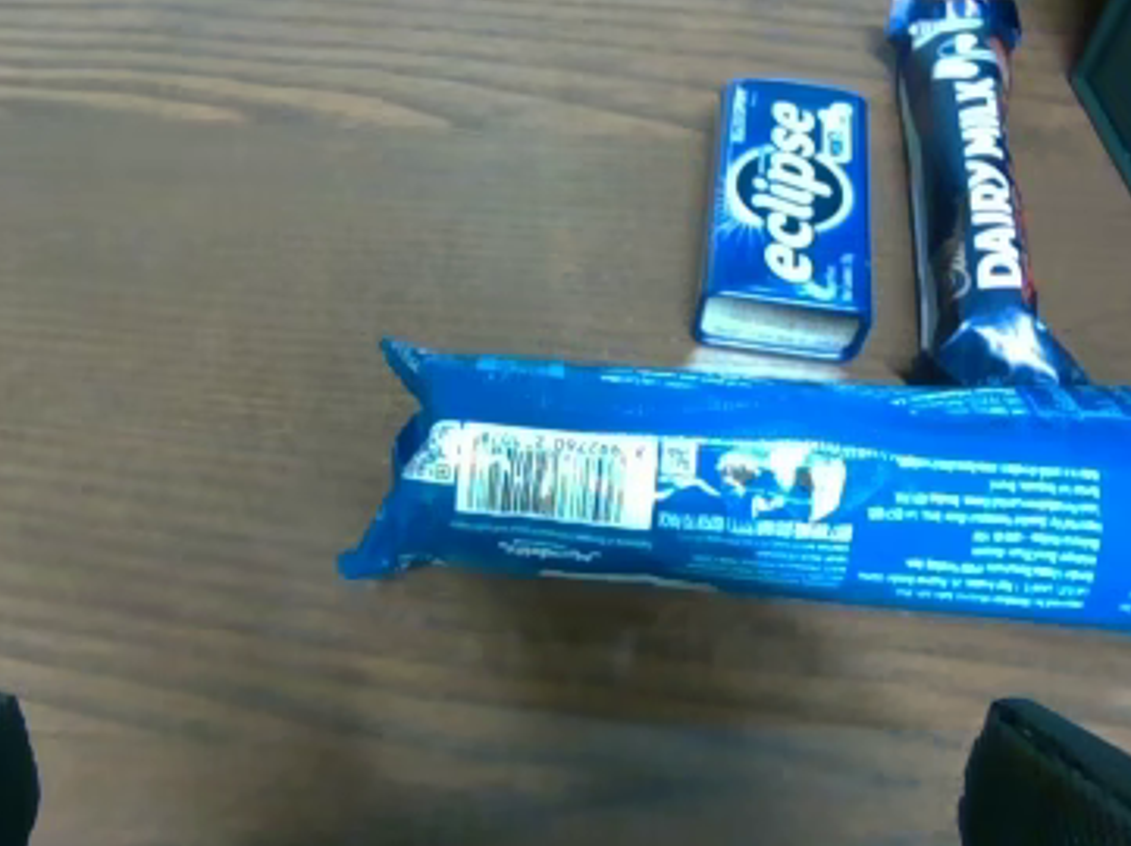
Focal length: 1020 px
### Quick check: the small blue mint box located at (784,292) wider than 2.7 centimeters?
Yes.

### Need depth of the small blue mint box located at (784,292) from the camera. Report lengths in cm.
Depth: 23.4 centimeters.

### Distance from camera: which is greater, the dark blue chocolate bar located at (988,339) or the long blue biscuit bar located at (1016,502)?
My answer is the dark blue chocolate bar.

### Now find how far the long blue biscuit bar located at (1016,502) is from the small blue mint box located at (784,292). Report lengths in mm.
Looks like 71 millimeters.

